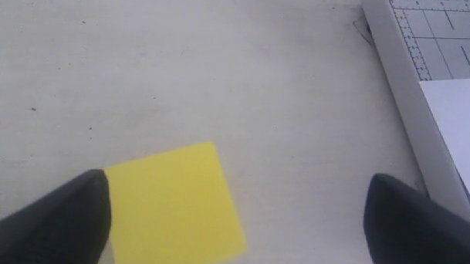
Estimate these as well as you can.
Query: how far should the hand go to the side and up or down to be in front of the grey cutter board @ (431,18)
A. 6.5 in left and 1.3 in up B. 6.5 in left and 1.3 in down C. 6.5 in right and 1.3 in up D. 6.5 in right and 1.3 in down
Result: C
Query: Estimate how far the white paper @ (460,103) sits to the left or right of the gripper tips.
A. 6.6 in left B. 6.6 in right
Result: B
Query: What's the distance from my viewpoint to the white paper @ (460,103)?
A. 19.2 in B. 33.1 in C. 11.1 in D. 6.4 in
Result: C
